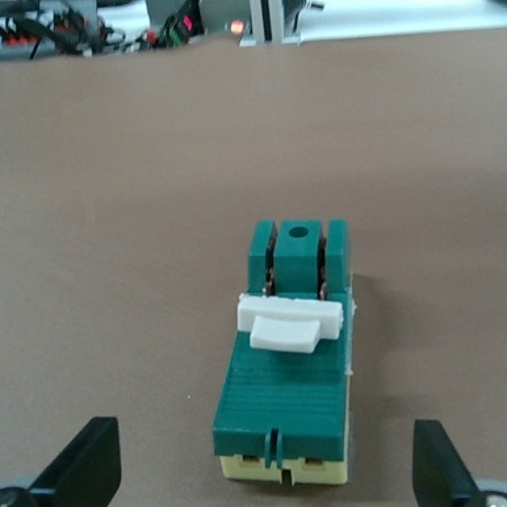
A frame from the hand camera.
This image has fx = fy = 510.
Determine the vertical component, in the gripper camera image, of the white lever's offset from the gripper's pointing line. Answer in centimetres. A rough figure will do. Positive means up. +4
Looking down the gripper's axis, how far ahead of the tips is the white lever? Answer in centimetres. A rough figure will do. 2
